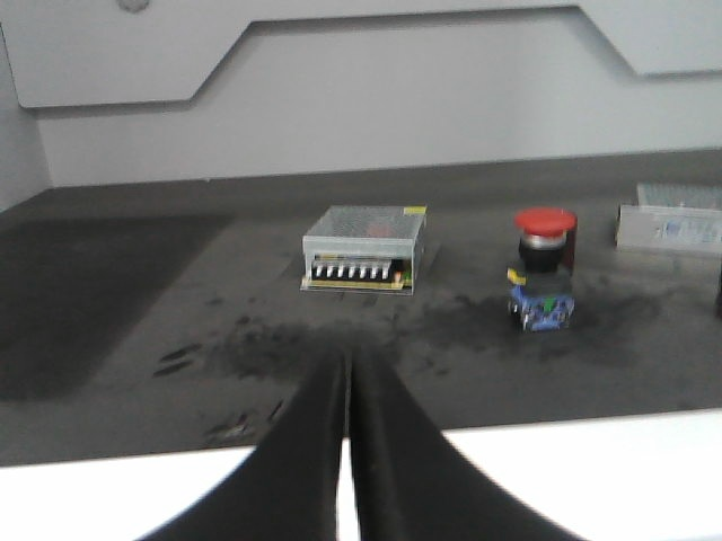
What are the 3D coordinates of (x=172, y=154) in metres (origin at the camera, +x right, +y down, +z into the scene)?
(-0.299, -0.154, 0.947)

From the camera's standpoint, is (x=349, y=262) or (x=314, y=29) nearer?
(x=349, y=262)

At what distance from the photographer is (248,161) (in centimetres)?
96.0

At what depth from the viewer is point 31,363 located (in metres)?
0.38

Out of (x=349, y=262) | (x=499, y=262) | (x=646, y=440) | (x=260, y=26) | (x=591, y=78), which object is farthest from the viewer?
(x=591, y=78)

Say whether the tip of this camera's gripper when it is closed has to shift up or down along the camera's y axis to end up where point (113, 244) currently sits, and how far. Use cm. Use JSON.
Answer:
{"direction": "up", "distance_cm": 3.2}

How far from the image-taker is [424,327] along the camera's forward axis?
15.75 inches

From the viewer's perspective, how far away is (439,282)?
1.567 feet

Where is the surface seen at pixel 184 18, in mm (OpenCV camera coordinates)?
(-253, -350, 865)

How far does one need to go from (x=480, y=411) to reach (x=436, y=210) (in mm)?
419

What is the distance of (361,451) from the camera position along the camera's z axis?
0.317 ft

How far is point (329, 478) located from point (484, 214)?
2.048ft

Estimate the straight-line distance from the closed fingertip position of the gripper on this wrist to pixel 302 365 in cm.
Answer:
24.3

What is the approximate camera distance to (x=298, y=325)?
0.41 m

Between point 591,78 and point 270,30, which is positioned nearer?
point 270,30

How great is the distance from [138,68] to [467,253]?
0.63 m

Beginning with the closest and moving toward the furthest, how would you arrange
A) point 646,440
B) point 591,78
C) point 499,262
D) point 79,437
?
1. point 646,440
2. point 79,437
3. point 499,262
4. point 591,78

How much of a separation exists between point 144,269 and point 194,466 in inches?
13.13

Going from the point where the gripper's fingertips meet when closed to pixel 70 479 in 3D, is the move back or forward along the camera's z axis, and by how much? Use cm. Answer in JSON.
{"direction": "forward", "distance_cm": 11.7}

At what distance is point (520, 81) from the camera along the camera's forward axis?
0.94m

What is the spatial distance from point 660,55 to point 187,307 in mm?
874

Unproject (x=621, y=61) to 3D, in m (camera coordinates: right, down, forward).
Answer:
(0.455, -0.309, 0.943)

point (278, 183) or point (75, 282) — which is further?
point (278, 183)

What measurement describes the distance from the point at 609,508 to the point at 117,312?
37.2 cm

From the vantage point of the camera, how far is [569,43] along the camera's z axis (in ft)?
3.04

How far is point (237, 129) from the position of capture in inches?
37.01

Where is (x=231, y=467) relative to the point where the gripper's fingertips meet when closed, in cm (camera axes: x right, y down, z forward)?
(-5.0, 6.5, 12.0)
